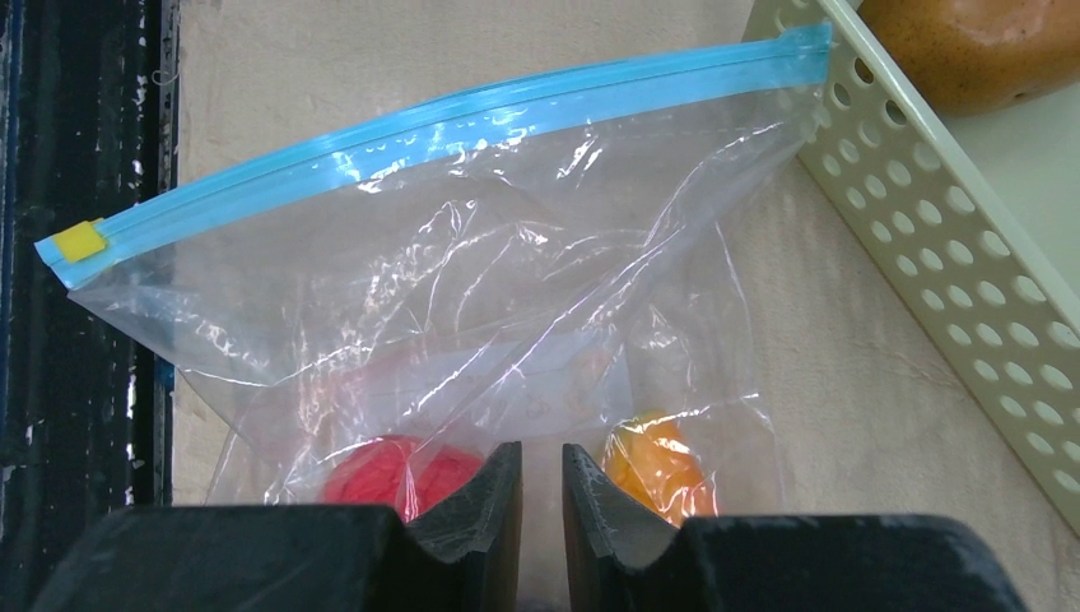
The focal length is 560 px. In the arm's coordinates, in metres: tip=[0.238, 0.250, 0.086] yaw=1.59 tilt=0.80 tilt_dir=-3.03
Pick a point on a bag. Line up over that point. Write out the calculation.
Bag: pixel (440, 286)
Spot straight below the gripper: (558, 415)
Offset right in the image ≈ -0.047 m
Offset up in the image ≈ 0.052 m
Image right, in the arm's axes = (cos(yaw), sin(yaw)) = (cos(1.59), sin(1.59)) = (-0.019, 1.000)
Image up, in the arm's axes = (-sin(yaw), cos(yaw)) = (-1.000, -0.019)
Move = offset right × image right + offset up × image up = -0.047 × (-0.019, 1.000) + 0.052 × (-1.000, -0.019) = (-0.051, -0.048) m
Goal = tip + move = (0.238, 0.250) + (-0.051, -0.048) = (0.187, 0.202) m
Distance to move = √((-0.051)² + (-0.048)²) = 0.070 m
Lined up before moving (within 0.02 m)? 0.070 ≥ 0.02, so no
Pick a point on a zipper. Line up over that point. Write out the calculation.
Zipper: pixel (545, 102)
Spot straight below the gripper: (558, 415)
Offset right in the image ≈ 0.003 m
Offset up in the image ≈ 0.089 m
Image right, in the arm's axes = (cos(yaw), sin(yaw)) = (cos(1.59), sin(1.59)) = (-0.019, 1.000)
Image up, in the arm's axes = (-sin(yaw), cos(yaw)) = (-1.000, -0.019)
Move = offset right × image right + offset up × image up = 0.003 × (-0.019, 1.000) + 0.089 × (-1.000, -0.019) = (-0.089, 0.001) m
Goal = tip + move = (0.238, 0.250) + (-0.089, 0.001) = (0.149, 0.251) m
Distance to move = √((-0.089)² + 0.001²) = 0.089 m
Lined up before moving (within 0.02 m)? 0.089 ≥ 0.02, so no
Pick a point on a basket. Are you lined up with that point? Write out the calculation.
Basket: pixel (969, 242)
Spot straight below the gripper: (558, 415)
Offset right in the image ≈ 0.121 m
Offset up in the image ≈ 0.057 m
Image right, in the arm's axes = (cos(yaw), sin(yaw)) = (cos(1.59), sin(1.59)) = (-0.019, 1.000)
Image up, in the arm's axes = (-sin(yaw), cos(yaw)) = (-1.000, -0.019)
Move = offset right × image right + offset up × image up = 0.121 × (-0.019, 1.000) + 0.057 × (-1.000, -0.019) = (-0.059, 0.120) m
Goal = tip + move = (0.238, 0.250) + (-0.059, 0.120) = (0.179, 0.370) m
Distance to move = √((-0.059)² + 0.120²) = 0.134 m
Lined up (within 0.02 m)? 0.134 ≥ 0.02, so no
